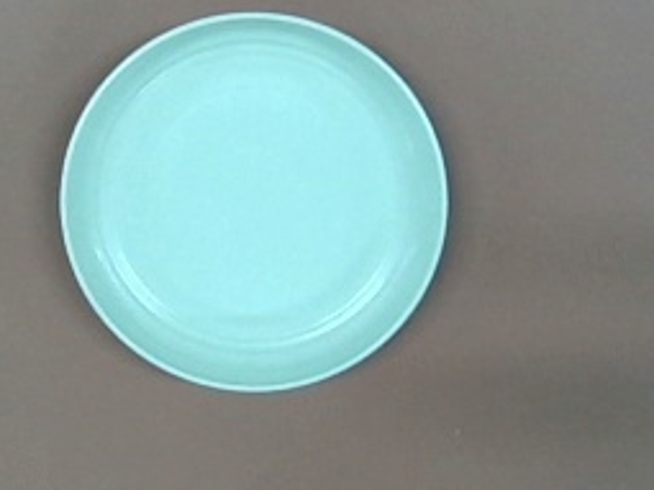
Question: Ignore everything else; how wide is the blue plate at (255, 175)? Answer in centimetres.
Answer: 19.7 centimetres.

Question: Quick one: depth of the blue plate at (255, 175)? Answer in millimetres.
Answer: 525 millimetres.

